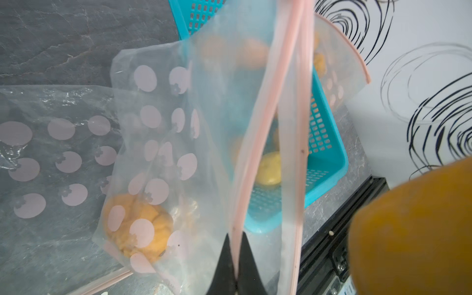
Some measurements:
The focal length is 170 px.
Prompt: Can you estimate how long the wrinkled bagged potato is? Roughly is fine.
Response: Around 87 mm long.

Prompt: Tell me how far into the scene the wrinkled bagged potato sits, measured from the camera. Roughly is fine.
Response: The camera is 199 mm from the wrinkled bagged potato.

